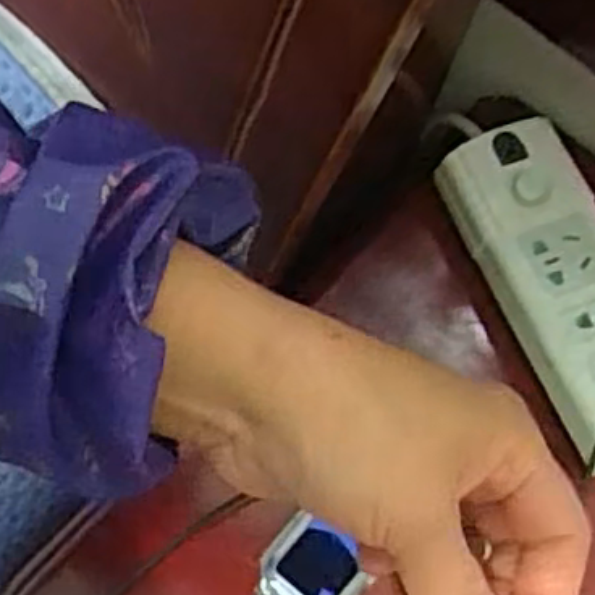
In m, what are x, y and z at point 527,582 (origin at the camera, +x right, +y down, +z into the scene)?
(0.065, 0.081, 0.289)

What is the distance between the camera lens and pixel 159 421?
283 mm

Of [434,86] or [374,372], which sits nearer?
[374,372]

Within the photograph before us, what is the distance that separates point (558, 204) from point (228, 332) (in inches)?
10.52

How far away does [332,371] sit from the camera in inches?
10.42

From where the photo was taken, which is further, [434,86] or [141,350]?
[434,86]

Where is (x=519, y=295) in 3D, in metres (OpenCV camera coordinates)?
(0.101, 0.000, 0.480)

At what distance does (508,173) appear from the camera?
491 millimetres

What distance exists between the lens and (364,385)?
0.26 metres

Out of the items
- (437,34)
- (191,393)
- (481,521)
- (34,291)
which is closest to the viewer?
(34,291)

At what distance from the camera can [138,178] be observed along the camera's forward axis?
0.26 meters

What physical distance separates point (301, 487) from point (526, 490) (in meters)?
0.07

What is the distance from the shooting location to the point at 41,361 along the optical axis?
0.833 ft

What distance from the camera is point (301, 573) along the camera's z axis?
438mm

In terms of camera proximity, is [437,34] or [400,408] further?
[437,34]

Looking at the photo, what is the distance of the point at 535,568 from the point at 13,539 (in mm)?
291

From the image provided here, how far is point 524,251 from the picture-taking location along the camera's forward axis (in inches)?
18.99

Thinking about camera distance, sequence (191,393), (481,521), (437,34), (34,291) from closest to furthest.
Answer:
(34,291) → (191,393) → (481,521) → (437,34)

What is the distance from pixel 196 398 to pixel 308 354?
0.03 metres

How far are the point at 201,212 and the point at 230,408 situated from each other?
65mm

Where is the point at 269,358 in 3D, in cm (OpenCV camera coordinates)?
(-0.7, 1.6, 26.3)

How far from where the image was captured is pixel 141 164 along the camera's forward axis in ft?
0.84

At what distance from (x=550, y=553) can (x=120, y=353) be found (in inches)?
5.31
